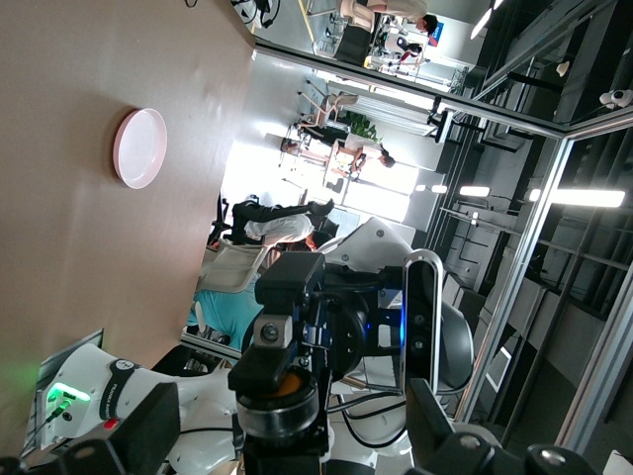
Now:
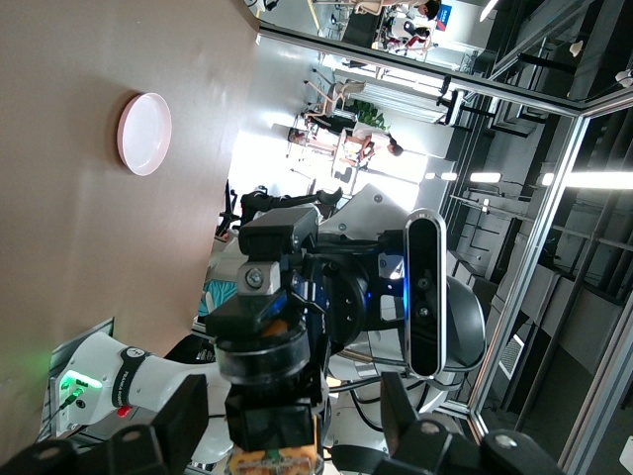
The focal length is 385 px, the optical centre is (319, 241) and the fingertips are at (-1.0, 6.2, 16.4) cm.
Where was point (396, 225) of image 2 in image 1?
[395, 260]
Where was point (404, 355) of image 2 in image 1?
[397, 381]
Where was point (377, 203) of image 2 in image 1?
[379, 238]
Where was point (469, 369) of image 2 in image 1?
[457, 391]
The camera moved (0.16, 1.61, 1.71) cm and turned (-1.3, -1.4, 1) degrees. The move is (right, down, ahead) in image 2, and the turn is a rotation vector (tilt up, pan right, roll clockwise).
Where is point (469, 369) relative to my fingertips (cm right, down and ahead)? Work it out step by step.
Same point in image 1: (457, 391)
Lens distortion: small
With the camera's turn undone = (457, 391) rotated by (1.3, 1.4, -1) degrees = (469, 380)
Parallax in y = 380 - 369 = 11 px
Pixels from centre = 380 - 241 = 139 px
Depth = (focal length × move down - pixels from centre × move ahead) / parallax = (385 × 1.61 - 139 × 1.71) / 11 = (619.85 - 237.69) / 11 = 382.16 / 11 = 34.7 cm
Right of the camera = (x - centre x) × depth / focal length = (469 - 319) × 34.7 / 385 = 13.5 cm
Down from the camera = (y - centre y) × depth / focal length = (369 - 241) × 34.7 / 385 = 11.5 cm
From the fingertips = (right, down, depth) - fingertips = (13.5, 11.5, 34.7) - (-1.0, 6.2, 16.4) = (14.5, 5.3, 18.3) cm
If I closed now, would that point be between the fingertips? no
